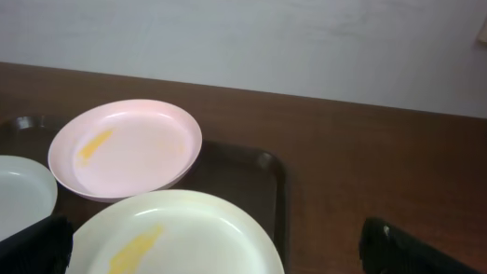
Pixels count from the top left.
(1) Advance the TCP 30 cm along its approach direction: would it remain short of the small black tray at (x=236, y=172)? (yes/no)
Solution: no
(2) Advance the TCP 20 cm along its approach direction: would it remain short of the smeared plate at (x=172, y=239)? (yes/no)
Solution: no
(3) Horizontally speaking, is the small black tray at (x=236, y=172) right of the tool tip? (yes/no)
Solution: yes
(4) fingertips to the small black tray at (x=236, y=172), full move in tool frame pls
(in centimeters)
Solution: 2.8 cm right; 15.4 cm down; 25.5 cm forward
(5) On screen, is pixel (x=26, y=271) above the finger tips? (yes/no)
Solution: no
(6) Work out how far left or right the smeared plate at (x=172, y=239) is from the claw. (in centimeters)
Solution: 4.1 cm left
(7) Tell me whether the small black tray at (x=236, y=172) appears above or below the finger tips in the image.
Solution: above
